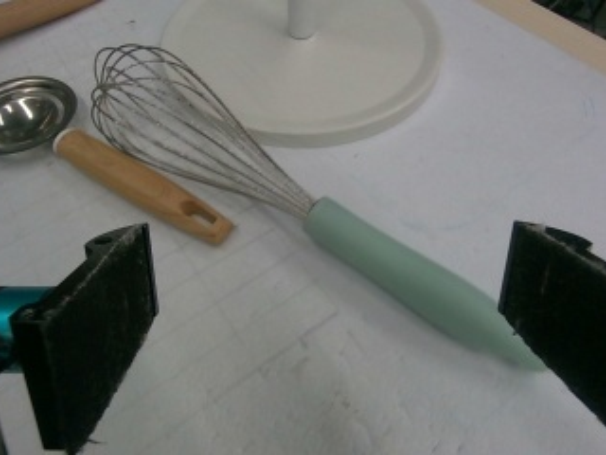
**Question:** For a person standing where the camera is and facing the same way, which hand, left or right, is nearer to the wooden handle at (105, 163)?
**Answer:** left

**Question:** If you tore the picture into two strips with a vertical tear separating the whisk from the pale green handle at (459, 308), which strip would the whisk be on, the right or left strip?
**Answer:** left

**Question:** Once the picture is given a quarter turn to the left, is the pale green handle at (459, 308) positioned higher or lower than the wooden handle at (105, 163)?
**Answer:** higher

**Question:** Compared with the pale green handle at (459, 308), does the whisk have more room between it and the photo's bottom edge?
**Answer:** yes

**Question:** Using a depth slice that isolates whichever of the pale green handle at (459, 308) and the whisk is nearer, would the slice exclude the whisk?
**Answer:** yes

